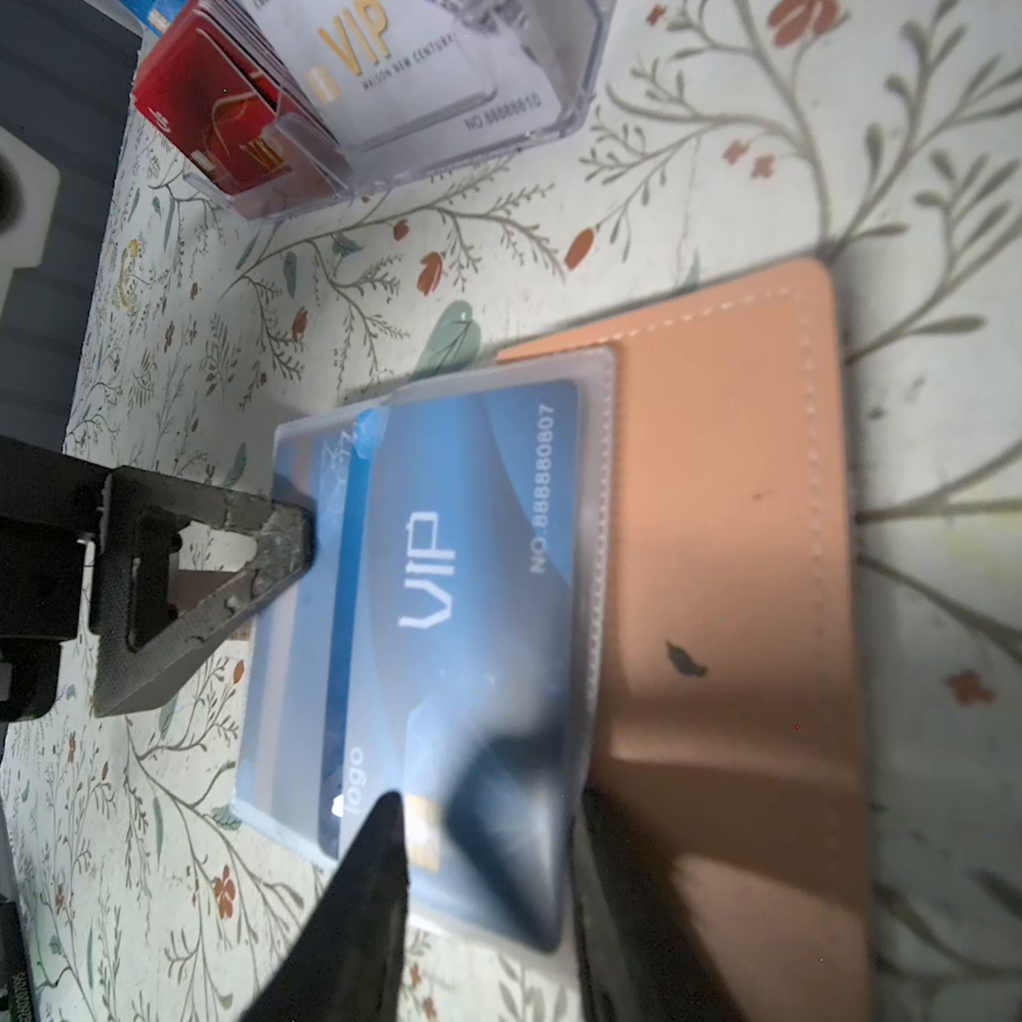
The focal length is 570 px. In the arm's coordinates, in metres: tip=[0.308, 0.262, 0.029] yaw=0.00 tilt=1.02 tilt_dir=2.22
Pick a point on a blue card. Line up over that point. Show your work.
Blue card: pixel (464, 576)
Where the gripper would land: (484, 826)
Offset right in the image ≈ -0.002 m
Offset up in the image ≈ 0.038 m
Image right, in the arm's axes = (cos(yaw), sin(yaw)) = (cos(0.00), sin(0.00)) = (1.000, 0.000)
Image up, in the arm's axes = (-sin(yaw), cos(yaw)) = (0.000, 1.000)
Move = offset right · image right + offset up · image up = -0.002 · (1.000, 0.000) + 0.038 · (0.000, 1.000) = (-0.002, 0.038) m
New position = tip + move = (0.308, 0.262) + (-0.002, 0.038) = (0.306, 0.300) m
Length of the move = √((-0.002)² + 0.038²) = 0.038 m
Already lined up (within 0.02 m)? 0.038 ≥ 0.02, so no
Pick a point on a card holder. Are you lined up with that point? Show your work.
Card holder: pixel (722, 531)
Where the gripper would land: (484, 826)
Offset right in the image ≈ 0.042 m
Offset up in the image ≈ 0.041 m
Image right, in the arm's axes = (cos(yaw), sin(yaw)) = (cos(0.00), sin(0.00)) = (1.000, 0.000)
Image up, in the arm's axes = (-sin(yaw), cos(yaw)) = (0.000, 1.000)
Move = offset right · image right + offset up · image up = 0.042 · (1.000, 0.000) + 0.041 · (0.000, 1.000) = (0.042, 0.041) m
New position = tip + move = (0.308, 0.262) + (0.042, 0.041) = (0.350, 0.303) m
Length of the move = √(0.042² + 0.041²) = 0.059 m
Lined up (within 0.02 m)? 0.059 ≥ 0.02, so no
